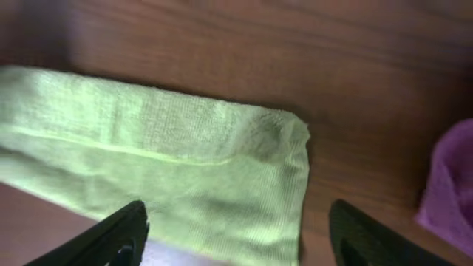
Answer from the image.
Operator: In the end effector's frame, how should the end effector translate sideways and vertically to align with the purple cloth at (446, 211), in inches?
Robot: It's 5.2 in to the right and 1.4 in down.
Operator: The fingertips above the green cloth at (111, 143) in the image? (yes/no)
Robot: No.
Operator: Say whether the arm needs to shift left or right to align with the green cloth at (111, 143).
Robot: Should be left.
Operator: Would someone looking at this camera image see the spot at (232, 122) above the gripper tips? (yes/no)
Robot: Yes.
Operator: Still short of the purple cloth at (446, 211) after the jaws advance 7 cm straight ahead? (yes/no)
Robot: no
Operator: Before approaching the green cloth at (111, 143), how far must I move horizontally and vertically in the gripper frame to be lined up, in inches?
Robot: The in-plane displacement from the gripper axis to the green cloth at (111, 143) amounts to 4.2 in to the left and 0.9 in down.
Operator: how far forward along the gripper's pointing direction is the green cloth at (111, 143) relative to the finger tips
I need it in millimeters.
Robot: The green cloth at (111, 143) is 109 mm ahead.
